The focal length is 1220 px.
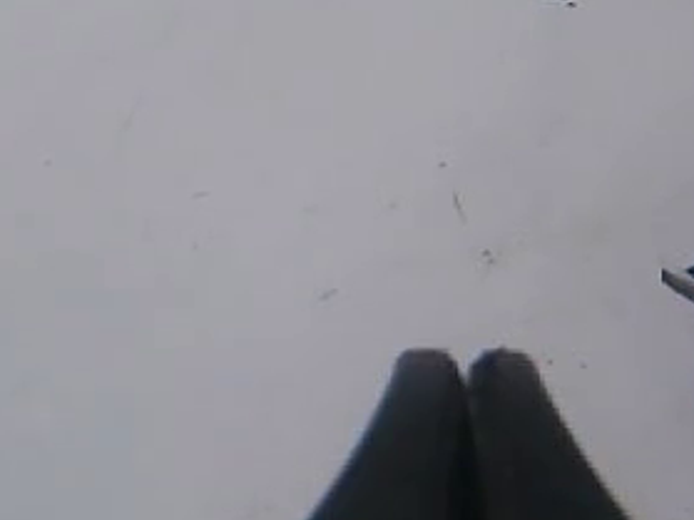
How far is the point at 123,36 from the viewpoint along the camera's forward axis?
13.15 inches

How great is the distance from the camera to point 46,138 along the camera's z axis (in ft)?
1.042

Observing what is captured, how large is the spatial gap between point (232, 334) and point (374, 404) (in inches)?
1.47

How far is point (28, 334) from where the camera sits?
28.4 centimetres

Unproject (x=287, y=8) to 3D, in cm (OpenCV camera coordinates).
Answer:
(-1.6, -6.7, 32.7)

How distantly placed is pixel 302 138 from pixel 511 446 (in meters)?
0.208

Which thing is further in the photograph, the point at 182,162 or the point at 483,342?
the point at 182,162

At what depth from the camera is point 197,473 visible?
10.02 inches

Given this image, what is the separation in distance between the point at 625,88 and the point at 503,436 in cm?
20.2

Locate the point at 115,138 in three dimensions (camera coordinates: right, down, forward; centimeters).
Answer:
(-5.8, -3.1, 31.2)

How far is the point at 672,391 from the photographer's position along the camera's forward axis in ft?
0.789

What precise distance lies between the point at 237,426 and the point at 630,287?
8.6 cm

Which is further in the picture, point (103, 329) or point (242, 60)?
point (242, 60)

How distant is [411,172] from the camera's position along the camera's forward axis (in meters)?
0.285

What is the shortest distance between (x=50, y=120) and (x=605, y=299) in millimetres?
153

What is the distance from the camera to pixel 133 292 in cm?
28.4

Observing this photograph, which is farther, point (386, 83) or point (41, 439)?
point (386, 83)

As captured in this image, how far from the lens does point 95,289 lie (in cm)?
28.7

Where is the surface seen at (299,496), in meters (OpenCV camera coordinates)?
(-0.009, 0.045, 0.246)

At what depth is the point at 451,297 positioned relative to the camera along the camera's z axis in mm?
264

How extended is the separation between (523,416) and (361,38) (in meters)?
0.224
